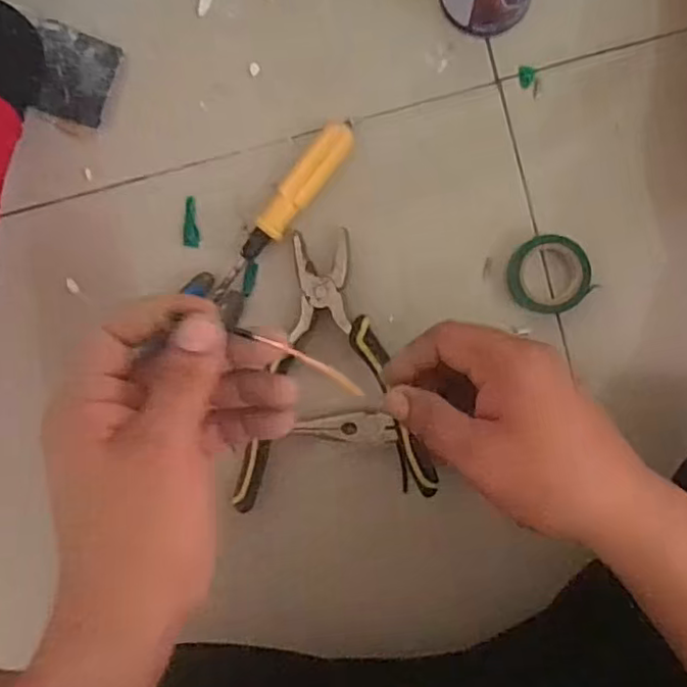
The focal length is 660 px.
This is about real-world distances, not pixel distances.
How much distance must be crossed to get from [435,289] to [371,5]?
0.214 m

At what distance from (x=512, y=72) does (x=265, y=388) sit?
1.006 ft

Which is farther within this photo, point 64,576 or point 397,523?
point 397,523

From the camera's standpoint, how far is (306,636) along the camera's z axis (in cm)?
46.5

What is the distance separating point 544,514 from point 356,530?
206mm

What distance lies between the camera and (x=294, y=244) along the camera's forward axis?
1.586ft

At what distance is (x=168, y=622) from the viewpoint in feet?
0.885

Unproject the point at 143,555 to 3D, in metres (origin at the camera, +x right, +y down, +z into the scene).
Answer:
(-0.076, 0.081, 0.261)

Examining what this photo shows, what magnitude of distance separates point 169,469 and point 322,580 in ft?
0.841

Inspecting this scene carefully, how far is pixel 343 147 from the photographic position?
1.531 ft

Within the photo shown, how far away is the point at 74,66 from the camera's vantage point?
489 millimetres

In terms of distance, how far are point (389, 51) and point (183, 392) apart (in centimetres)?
32.4

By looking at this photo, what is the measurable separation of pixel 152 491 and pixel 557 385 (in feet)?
0.628

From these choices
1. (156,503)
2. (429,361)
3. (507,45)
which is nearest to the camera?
(156,503)

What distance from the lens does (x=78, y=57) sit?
48.8 cm

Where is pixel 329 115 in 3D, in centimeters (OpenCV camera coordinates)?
(-1.0, -16.9, 48.2)

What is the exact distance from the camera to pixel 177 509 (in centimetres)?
26.4

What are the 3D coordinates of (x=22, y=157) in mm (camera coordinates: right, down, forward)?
(-235, -137, 492)

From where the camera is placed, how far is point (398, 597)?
471mm

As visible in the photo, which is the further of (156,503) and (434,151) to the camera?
(434,151)

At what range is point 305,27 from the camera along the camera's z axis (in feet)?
1.565

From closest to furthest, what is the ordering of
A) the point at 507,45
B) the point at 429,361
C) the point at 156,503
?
the point at 156,503 → the point at 429,361 → the point at 507,45

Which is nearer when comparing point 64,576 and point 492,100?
point 64,576
